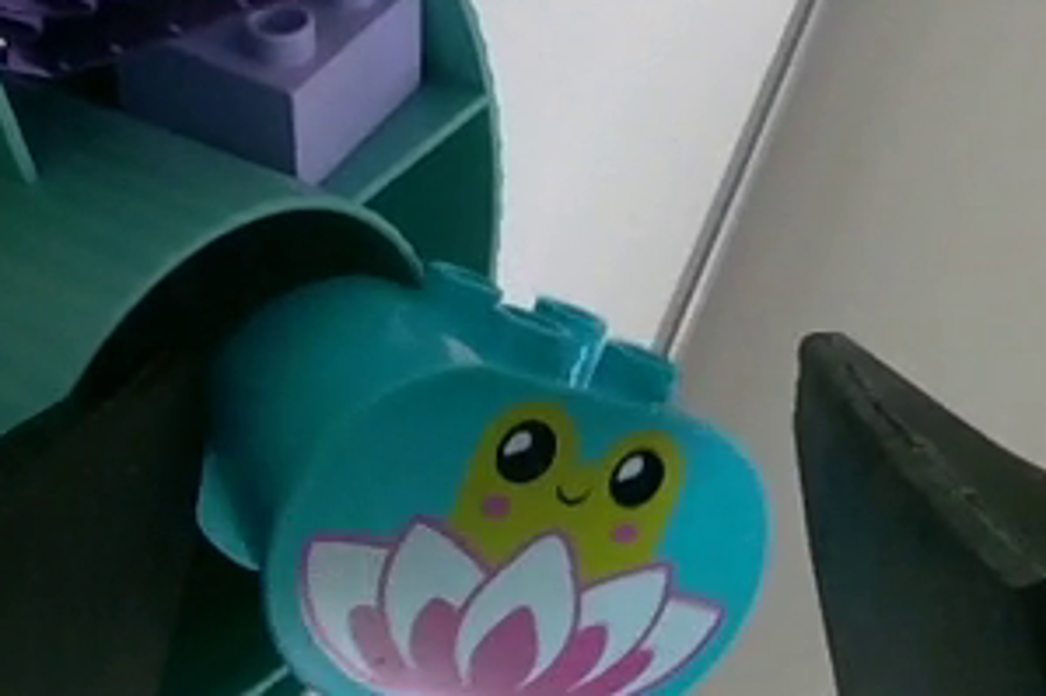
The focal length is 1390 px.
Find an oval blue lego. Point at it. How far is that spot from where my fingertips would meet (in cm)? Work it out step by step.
Where the fingertips would meet: pixel (498, 368), depth: about 14.9 cm
Oval blue lego: pixel (481, 512), depth: about 12.9 cm
Ahead = object depth - fingertip depth = 12.9 - 14.9 = -2.0 cm
Right of the fingertips: about -0.1 cm
Down from the fingertips: about 1.1 cm
Straight-line distance = sqrt(ahead^2 + right^2 + down^2) = sqrt((-2.0)^2 + (-0.1)^2 + 1.1^2) = 2.3 cm
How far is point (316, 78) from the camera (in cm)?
17.8
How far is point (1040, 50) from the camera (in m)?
0.57
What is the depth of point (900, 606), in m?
0.10
